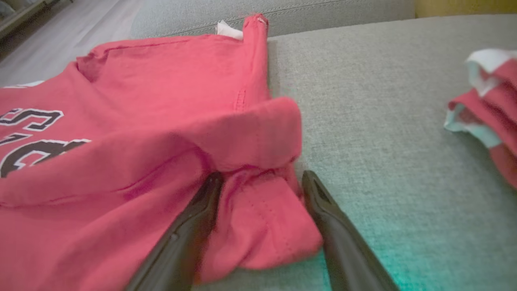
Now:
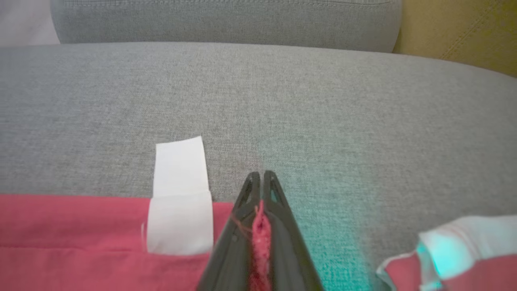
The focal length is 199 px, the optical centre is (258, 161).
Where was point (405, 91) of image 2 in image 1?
[432, 30]
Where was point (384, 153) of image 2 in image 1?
[426, 63]
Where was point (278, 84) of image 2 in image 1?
[324, 42]
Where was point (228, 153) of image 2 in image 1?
[299, 79]
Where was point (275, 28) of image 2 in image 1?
[304, 30]
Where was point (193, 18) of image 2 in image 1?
hidden
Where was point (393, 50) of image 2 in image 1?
hidden
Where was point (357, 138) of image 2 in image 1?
[400, 58]
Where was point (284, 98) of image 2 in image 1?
[332, 47]
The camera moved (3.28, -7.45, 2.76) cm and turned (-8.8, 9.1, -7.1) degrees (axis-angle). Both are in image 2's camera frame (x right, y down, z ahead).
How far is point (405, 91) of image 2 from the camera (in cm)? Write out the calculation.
In image 1: (432, 30)
Lens distortion: too large to triangulate
Estimated depth: about 15.2 cm
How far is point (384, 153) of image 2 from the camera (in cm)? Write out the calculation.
In image 1: (426, 63)
Lens distortion: too large to triangulate
Estimated depth: about 11.8 cm
